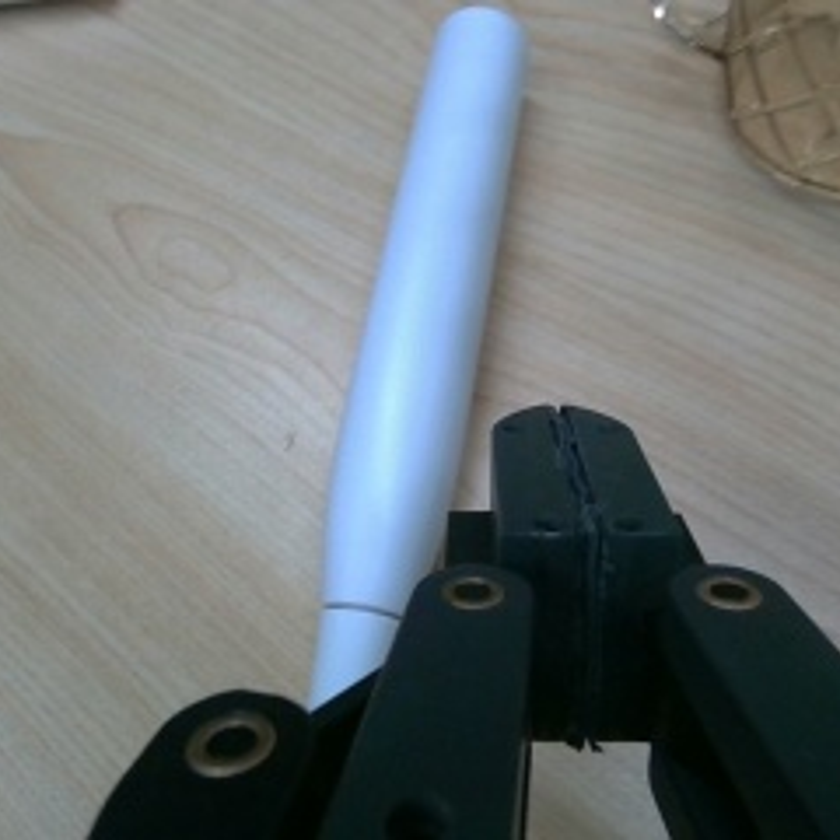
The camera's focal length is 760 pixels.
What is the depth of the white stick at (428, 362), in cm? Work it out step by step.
Actual span ≈ 2.4 cm
Opposite edges: (360, 349), (474, 371)
Span in pixels = √((474 - 360)² + (371 - 349)²) = 116 px
Distance = focal length · actual span / span in pixels = 760 · 2.4 / 116 = 15.7 cm
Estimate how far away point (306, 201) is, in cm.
19.7
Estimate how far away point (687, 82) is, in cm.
20.4
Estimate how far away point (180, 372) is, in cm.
17.6
